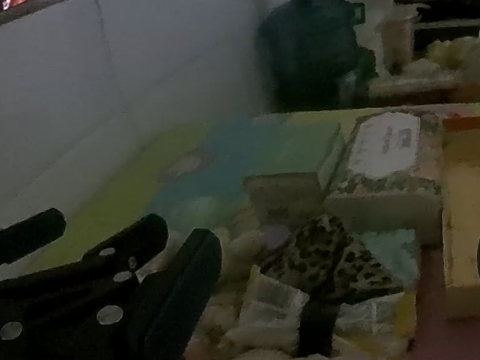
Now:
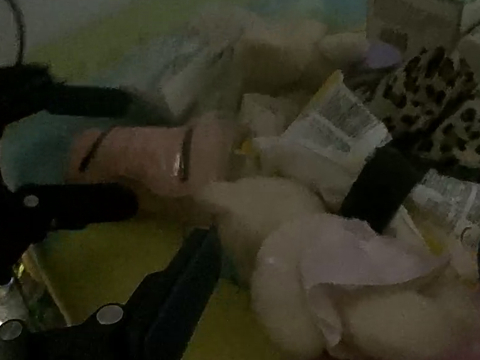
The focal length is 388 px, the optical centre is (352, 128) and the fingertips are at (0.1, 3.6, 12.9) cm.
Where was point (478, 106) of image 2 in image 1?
[354, 248]
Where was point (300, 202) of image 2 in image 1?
[272, 359]
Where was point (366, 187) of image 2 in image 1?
[306, 333]
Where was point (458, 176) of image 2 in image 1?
[360, 300]
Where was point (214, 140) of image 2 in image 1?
[196, 342]
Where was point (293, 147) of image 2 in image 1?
[251, 329]
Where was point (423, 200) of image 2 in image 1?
[344, 326]
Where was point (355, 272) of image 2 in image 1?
out of view
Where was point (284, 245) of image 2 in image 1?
out of view
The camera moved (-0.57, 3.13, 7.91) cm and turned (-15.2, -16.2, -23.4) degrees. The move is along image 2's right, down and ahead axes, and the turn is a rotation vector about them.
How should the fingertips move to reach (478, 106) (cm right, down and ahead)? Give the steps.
Same point in image 1: (354, 248)
Lens distortion: too large to triangulate
Estimated depth ≈ 16.9 cm
Right of the camera ≈ 5.7 cm
Down from the camera ≈ -1.0 cm
Offset = (right, down, depth) - fingertips = (5.7, -1.0, 16.9) - (0.1, 3.6, 12.9) = (5.6, -4.6, 4.0) cm
Is that point where the fingertips would close? no
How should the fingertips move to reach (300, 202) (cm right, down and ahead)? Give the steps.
Same point in image 1: (272, 359)
Lens distortion: too large to triangulate
Estimated depth ≈ 13.6 cm
Right of the camera = (x - centre x) · depth / focal length = (300 - 352) · 13.6 / 388 = -1.8 cm
Down from the camera = (y - centre y) · depth / focal length = (202 - 128) · 13.6 / 388 = 2.6 cm
Offset = (right, down, depth) - fingertips = (-1.8, 2.6, 13.6) - (0.1, 3.6, 12.9) = (-1.9, -1.0, 0.7) cm
Is that point where the fingertips would close? maybe
